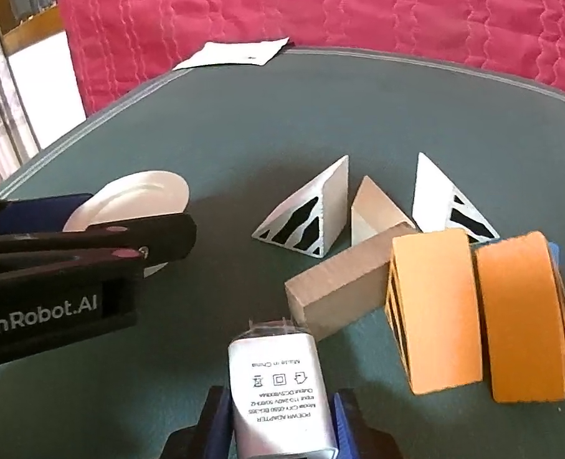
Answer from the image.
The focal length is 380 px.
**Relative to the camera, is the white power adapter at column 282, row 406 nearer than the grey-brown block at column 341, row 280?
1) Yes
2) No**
1

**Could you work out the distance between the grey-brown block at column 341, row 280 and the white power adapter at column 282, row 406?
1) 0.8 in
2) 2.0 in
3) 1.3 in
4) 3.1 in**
2

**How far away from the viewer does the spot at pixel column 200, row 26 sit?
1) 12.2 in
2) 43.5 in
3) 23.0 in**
3

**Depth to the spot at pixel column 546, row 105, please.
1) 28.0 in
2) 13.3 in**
2

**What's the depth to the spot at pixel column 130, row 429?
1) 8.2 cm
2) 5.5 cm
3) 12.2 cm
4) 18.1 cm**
3

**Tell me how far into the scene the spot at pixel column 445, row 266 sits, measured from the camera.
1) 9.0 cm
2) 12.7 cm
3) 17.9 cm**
2

